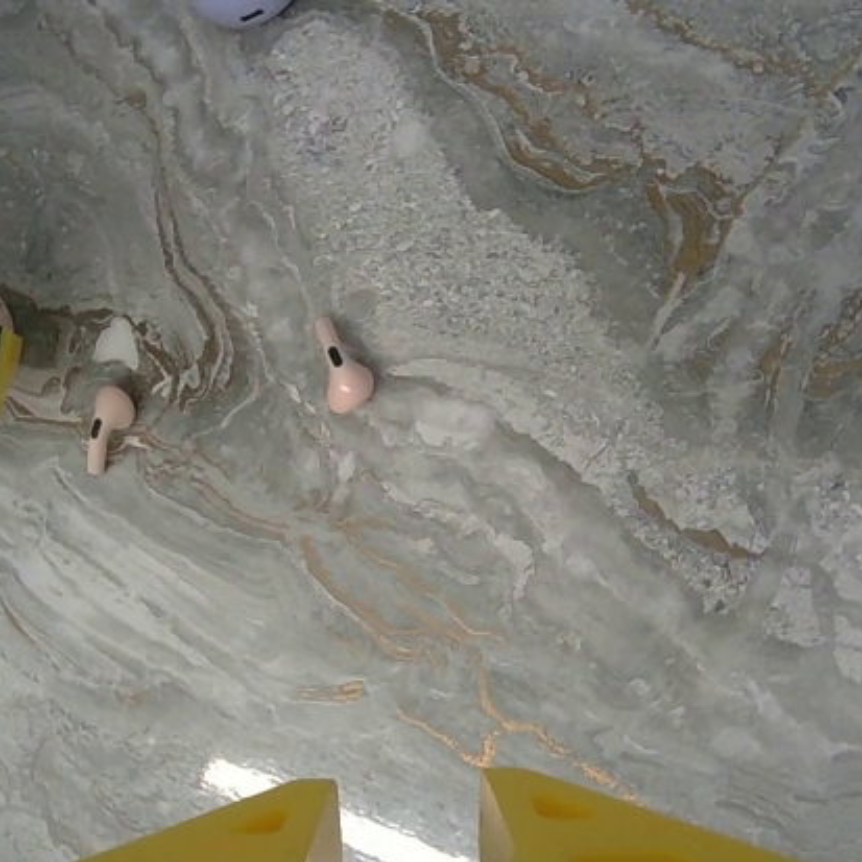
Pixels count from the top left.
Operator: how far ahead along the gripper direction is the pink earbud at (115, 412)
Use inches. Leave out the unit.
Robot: 7.9
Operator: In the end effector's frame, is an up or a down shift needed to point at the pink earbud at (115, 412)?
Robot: down
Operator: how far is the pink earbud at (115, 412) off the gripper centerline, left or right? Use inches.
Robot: 3.9 to the left
